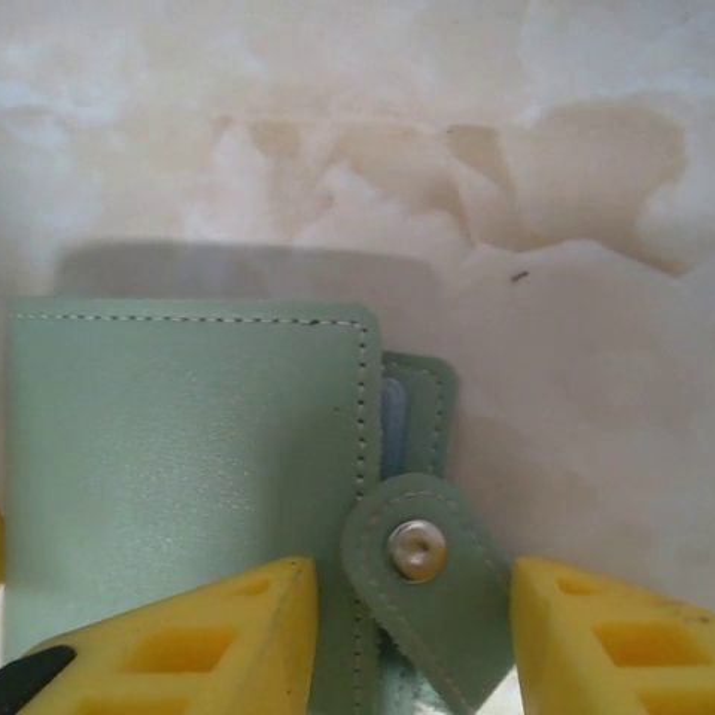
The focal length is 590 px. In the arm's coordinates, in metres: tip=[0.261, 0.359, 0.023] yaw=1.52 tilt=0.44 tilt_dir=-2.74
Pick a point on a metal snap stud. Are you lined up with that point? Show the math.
Metal snap stud: at (416, 544)
Going straight down, the gripper lands at: (415, 585)
Error right in the picture ≈ 0.002 m
Error up in the picture ≈ 0.008 m
Picture right, in the arm's axes = (cos(yaw), sin(yaw)) = (cos(1.52), sin(1.52)) = (0.051, 0.999)
Picture up, in the arm's axes = (-sin(yaw), cos(yaw)) = (-0.999, 0.051)
Move = error right * picture right + error up * picture up = 0.002 * (0.051, 0.999) + 0.008 * (-0.999, 0.051) = (-0.008, 0.002) m
New position = tip + move = (0.261, 0.359) + (-0.008, 0.002) = (0.253, 0.361) m
Distance to move = sqrt((-0.008)^2 + 0.002^2) = 0.008 m
Lined up (within 0.02 m)? 0.008 < 0.02, so yes
